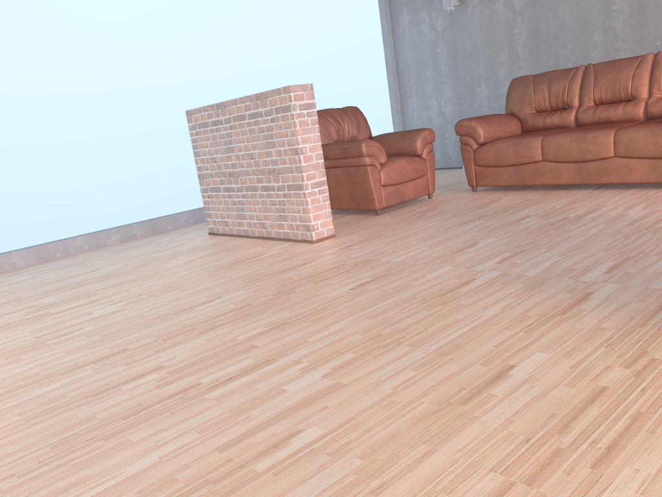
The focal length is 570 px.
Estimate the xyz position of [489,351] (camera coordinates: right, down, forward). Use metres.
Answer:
(0.51, 0.33, 1.83)

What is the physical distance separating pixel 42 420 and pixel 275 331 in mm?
871

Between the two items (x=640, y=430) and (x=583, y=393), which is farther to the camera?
(x=583, y=393)

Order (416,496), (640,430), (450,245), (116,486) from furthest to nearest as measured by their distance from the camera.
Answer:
(450,245) > (116,486) > (640,430) > (416,496)

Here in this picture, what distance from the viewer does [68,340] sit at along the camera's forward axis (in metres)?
2.59

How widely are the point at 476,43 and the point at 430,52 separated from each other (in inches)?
26.7

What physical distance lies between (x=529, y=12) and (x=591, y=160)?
2601mm

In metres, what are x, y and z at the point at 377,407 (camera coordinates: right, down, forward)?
(0.13, 0.44, 1.58)

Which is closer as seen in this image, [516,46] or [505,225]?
[505,225]

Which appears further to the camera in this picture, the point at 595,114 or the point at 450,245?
the point at 595,114

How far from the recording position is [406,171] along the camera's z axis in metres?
4.83

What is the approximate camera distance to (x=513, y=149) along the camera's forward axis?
4737 mm

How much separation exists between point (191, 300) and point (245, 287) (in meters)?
0.29

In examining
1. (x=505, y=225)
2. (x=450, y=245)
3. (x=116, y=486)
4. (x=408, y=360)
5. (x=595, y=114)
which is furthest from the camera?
(x=595, y=114)

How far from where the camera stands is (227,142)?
14.5ft

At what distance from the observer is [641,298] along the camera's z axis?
82.0 inches

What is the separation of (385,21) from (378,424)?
22.6 feet

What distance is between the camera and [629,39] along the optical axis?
550cm

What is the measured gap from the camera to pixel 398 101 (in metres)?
7.70

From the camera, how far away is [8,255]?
15.3 ft

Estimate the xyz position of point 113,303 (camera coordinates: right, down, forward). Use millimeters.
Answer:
(-1181, 300, 3112)

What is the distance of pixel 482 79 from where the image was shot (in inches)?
265

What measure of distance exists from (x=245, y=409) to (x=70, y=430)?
53cm
